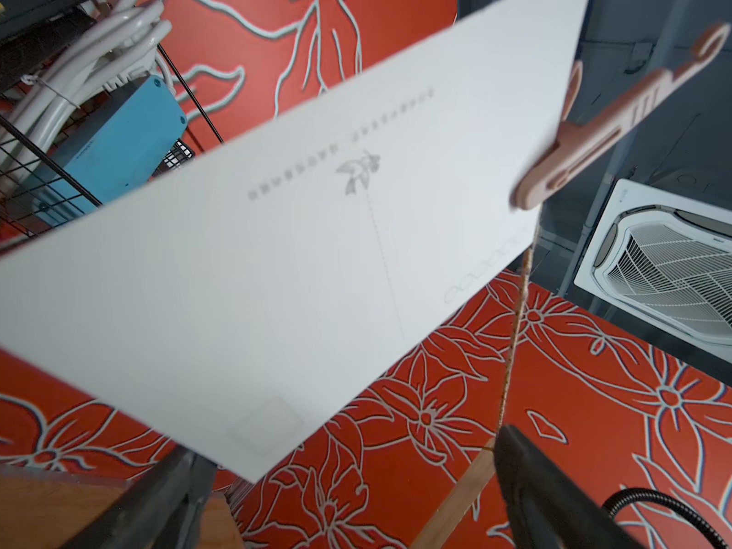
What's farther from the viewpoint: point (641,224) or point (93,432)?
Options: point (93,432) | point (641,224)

point (641,224)

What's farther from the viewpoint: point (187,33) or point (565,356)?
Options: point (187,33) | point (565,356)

point (565,356)

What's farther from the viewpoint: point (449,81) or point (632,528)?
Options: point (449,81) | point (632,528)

point (632,528)

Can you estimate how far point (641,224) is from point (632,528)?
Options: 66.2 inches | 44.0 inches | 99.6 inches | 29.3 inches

66.2 inches

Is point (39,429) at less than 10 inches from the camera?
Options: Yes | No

No

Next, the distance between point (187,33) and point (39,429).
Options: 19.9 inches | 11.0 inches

19.9 inches

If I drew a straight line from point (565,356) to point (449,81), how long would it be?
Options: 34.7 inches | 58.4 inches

34.7 inches

